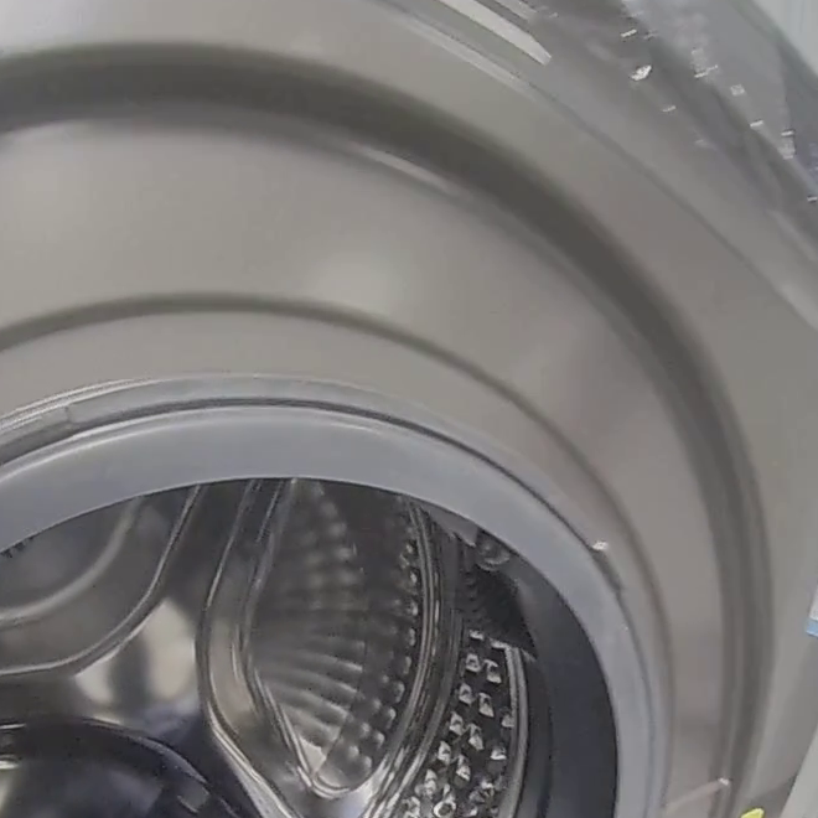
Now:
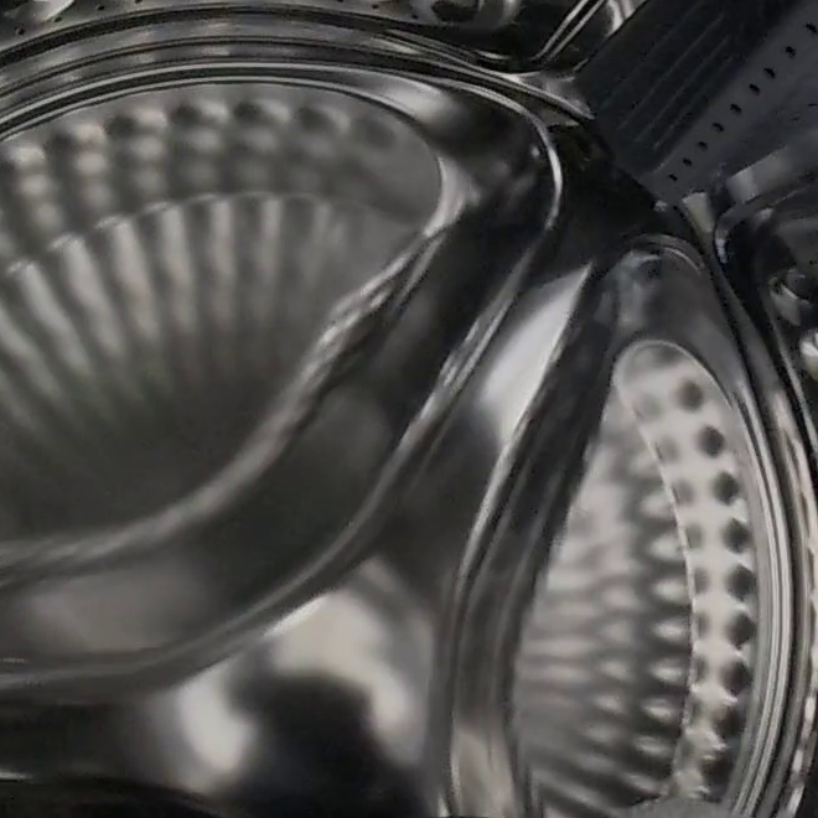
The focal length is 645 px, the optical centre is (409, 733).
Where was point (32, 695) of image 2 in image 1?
[5, 680]
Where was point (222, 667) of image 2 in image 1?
[104, 658]
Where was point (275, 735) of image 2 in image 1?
[125, 687]
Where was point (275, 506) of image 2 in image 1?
[113, 580]
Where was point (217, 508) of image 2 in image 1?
[85, 585]
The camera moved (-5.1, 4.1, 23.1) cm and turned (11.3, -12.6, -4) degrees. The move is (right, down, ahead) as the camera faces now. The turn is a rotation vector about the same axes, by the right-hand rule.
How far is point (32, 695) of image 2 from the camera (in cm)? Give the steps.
Same point in image 1: (5, 680)
Lens distortion: too large to triangulate
Estimated depth ≈ 18.2 cm
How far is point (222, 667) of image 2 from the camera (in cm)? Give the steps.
Same point in image 1: (104, 658)
Lens distortion: too large to triangulate
Estimated depth ≈ 18.3 cm
